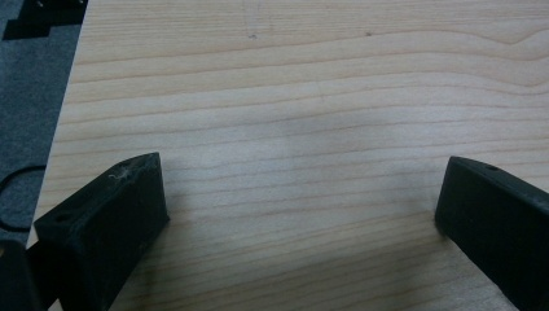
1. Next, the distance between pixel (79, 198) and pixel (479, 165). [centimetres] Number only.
10.0
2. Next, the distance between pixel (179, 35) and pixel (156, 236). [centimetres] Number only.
9.5
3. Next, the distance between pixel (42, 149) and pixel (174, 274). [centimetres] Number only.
95.1
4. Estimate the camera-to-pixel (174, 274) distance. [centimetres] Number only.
9.0
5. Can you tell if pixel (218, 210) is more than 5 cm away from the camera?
yep
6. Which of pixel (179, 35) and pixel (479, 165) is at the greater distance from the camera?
pixel (179, 35)
